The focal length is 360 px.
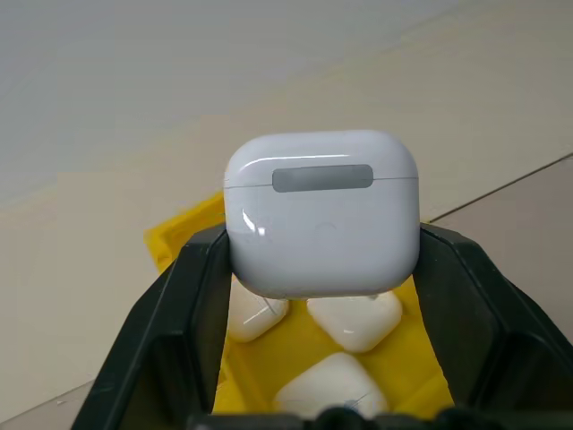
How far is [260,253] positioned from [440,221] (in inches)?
9.01

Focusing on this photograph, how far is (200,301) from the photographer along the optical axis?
2.57 inches

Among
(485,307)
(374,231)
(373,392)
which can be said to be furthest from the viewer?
(373,392)

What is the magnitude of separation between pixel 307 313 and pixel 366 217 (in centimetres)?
17.0

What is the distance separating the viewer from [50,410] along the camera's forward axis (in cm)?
24.6

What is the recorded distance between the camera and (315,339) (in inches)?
8.92

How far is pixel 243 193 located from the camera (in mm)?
89

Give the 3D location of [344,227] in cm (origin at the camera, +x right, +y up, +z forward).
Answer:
(1.4, -0.2, 8.7)

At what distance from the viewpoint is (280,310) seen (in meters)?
0.236

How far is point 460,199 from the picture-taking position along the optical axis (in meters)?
0.291

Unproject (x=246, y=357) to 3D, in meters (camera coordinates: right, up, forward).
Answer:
(-0.026, -0.091, 0.226)

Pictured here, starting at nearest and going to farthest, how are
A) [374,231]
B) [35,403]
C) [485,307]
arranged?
1. [485,307]
2. [374,231]
3. [35,403]

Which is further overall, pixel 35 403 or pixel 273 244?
pixel 35 403

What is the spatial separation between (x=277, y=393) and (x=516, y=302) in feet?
0.555

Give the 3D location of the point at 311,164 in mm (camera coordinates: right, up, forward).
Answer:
(6, 13, 88)

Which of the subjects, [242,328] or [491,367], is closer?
[491,367]

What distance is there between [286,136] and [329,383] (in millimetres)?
150

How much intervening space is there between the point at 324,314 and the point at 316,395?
0.048 metres

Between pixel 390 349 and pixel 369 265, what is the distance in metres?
0.140

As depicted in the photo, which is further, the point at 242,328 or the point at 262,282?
the point at 242,328

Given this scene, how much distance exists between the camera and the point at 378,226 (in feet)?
0.285

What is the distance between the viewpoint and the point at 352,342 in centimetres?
20.3

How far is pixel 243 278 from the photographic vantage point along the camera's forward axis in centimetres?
9.0
